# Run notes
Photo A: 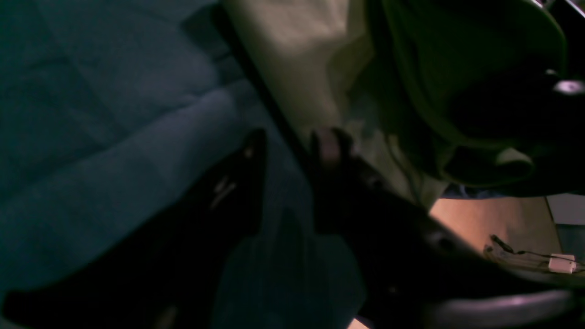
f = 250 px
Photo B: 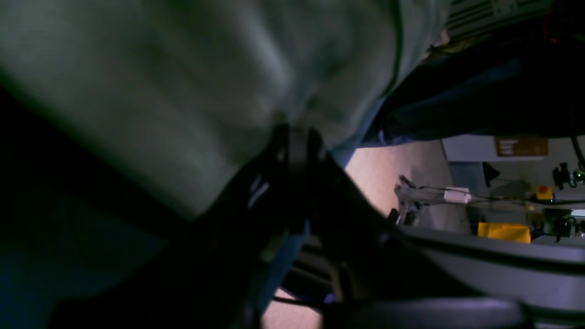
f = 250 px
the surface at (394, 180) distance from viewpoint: 187 cm.
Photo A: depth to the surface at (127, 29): 11 cm.
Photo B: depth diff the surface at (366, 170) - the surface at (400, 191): -35 cm.
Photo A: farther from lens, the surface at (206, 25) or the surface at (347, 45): The surface at (347, 45).
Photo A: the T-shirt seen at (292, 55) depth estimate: 14 cm.
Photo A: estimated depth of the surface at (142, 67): 12 cm.
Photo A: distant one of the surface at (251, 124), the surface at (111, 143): The surface at (251, 124).
